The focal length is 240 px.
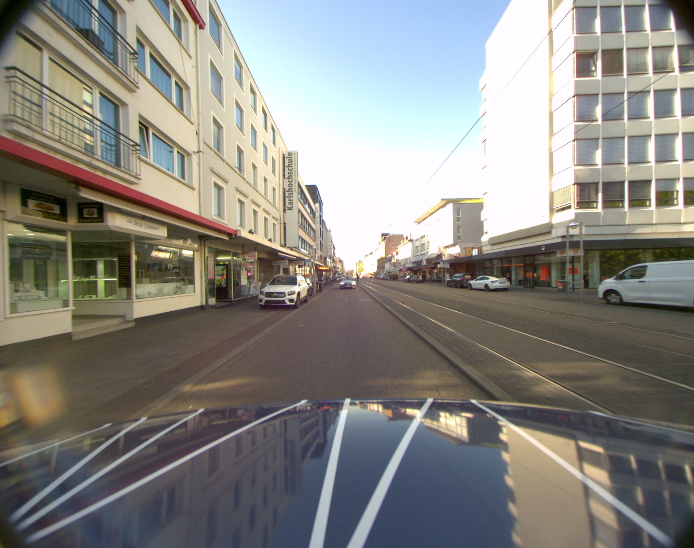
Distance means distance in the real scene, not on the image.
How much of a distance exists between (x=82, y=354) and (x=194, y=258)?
19.1 ft

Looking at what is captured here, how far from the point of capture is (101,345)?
5.96m

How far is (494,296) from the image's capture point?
1773cm

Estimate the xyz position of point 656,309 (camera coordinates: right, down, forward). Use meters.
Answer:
(13.30, 1.42, 10.52)

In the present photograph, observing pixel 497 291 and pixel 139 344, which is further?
pixel 497 291

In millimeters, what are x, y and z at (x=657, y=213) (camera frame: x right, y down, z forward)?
(22182, -4510, 17510)

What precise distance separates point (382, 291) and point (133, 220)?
58.2ft

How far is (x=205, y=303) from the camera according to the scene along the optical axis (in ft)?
36.3

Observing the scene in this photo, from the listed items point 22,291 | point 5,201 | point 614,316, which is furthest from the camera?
point 614,316

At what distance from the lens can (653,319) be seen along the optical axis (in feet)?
28.0

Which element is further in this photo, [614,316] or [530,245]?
[530,245]

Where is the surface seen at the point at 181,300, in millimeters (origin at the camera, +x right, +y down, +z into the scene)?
(-6615, 948, 9642)

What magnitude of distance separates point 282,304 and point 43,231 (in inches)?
285

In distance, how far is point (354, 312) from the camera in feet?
35.5

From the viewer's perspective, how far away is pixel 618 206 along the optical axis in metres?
18.3

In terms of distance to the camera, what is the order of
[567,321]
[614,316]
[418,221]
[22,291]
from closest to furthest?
[22,291] → [567,321] → [614,316] → [418,221]

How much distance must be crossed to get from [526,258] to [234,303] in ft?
82.7

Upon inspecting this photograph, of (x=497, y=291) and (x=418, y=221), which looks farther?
(x=418, y=221)

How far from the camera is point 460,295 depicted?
18.6 m

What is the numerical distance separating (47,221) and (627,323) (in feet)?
52.1

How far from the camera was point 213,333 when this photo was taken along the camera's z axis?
7.40 m

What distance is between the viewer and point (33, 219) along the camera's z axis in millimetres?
4993

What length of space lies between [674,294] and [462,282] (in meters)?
17.6
